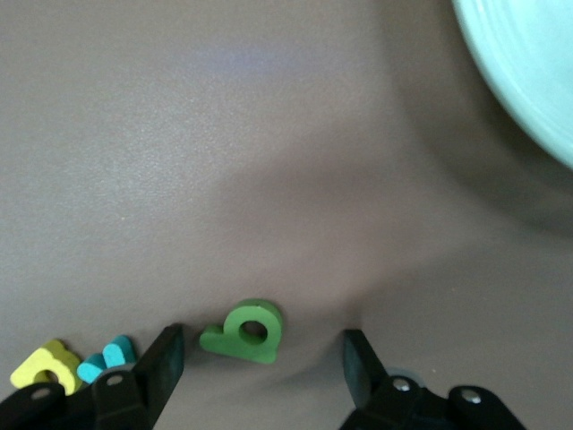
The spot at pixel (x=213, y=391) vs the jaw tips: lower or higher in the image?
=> lower
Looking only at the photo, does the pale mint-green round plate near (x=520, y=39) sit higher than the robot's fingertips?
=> yes
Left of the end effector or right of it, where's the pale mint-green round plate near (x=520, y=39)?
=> right
